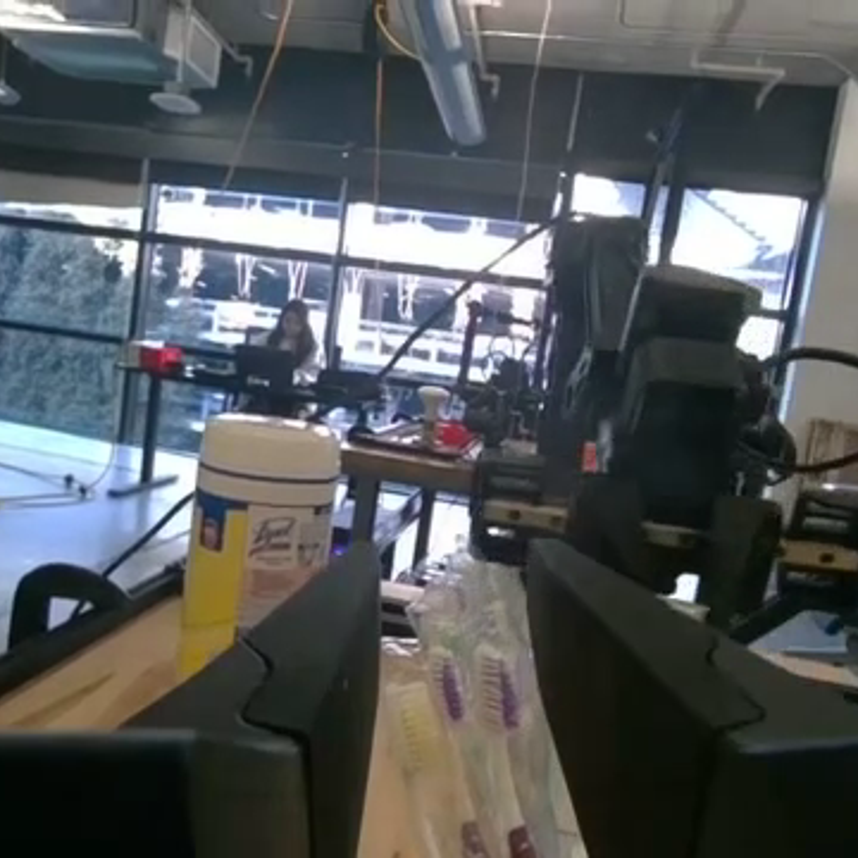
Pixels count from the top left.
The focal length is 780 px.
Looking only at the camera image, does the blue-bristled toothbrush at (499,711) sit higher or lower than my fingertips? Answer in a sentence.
The blue-bristled toothbrush at (499,711) is lower in the camera image.
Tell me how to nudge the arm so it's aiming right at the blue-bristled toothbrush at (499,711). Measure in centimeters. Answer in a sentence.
Centering the claw on the blue-bristled toothbrush at (499,711) means moving it 2.7 cm to the right and 12.5 cm down.
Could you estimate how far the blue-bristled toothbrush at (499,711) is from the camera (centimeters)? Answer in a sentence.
The depth of the blue-bristled toothbrush at (499,711) is 26.7 cm.
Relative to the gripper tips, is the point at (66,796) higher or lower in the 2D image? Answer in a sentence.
In the 2D image, the point at (66,796) appears lower than the gripper tips.
